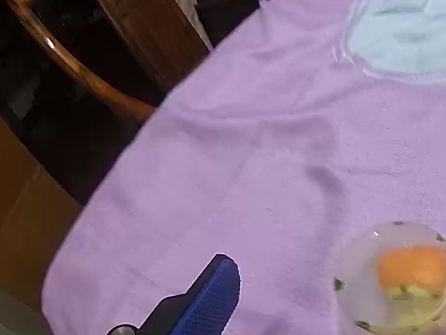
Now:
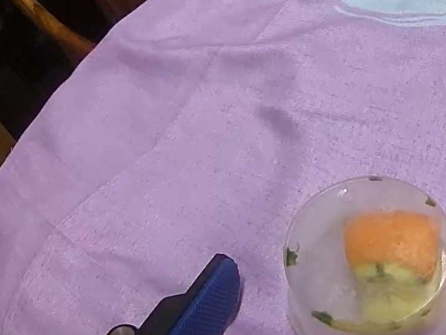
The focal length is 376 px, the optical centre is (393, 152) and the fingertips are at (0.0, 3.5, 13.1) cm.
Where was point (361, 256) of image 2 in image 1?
[390, 281]
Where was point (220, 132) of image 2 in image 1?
[276, 190]
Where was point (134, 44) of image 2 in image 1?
[191, 114]
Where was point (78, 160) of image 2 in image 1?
[153, 217]
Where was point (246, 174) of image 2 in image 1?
[300, 223]
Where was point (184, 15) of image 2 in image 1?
[231, 85]
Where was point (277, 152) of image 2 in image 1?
[324, 203]
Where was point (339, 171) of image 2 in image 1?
[374, 216]
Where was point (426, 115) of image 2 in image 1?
[443, 164]
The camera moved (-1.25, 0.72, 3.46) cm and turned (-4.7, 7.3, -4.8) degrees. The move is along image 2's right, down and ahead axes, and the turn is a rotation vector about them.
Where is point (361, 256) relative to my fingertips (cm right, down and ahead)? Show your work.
Match in image 1: (390, 281)
Lens distortion: small
Corrected for the turn = (390, 281) rotated by (4.7, -7.3, 4.8) degrees = (333, 246)
Parallax in x = 333 - 361 = -28 px
Pixels from centre = 333 - 393 = -60 px
Depth = (focal length · move right - pixels from centre · move ahead) / parallax = (376 · (-1.25) - (-60) · 3.46) / (-28) = (-470 - (-207.6)) / (-28) = -262.4 / (-28) = 9.4 cm
Right of the camera = (x - centre x) · depth / focal length = (361 - 393) · 9.4 / 376 = -0.8 cm
Down from the camera = (y - centre y) · depth / focal length = (256 - 152) · 9.4 / 376 = 2.6 cm
From the fingertips = (right, down, depth) - fingertips = (-0.8, 2.6, 9.4) - (0.0, 3.5, 13.1) = (-0.8, -0.9, -3.7) cm
Between the fingers? maybe
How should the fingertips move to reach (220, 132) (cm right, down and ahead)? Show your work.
Match in image 1: (276, 190)
Lens distortion: too large to triangulate
Depth by eye ≈ 15.3 cm
Right of the camera ≈ -7.6 cm
Down from the camera ≈ -0.9 cm
From the fingertips = (right, down, depth) - fingertips = (-7.6, -0.9, 15.3) - (0.0, 3.5, 13.1) = (-7.6, -4.4, 2.2) cm
Between the fingers? no
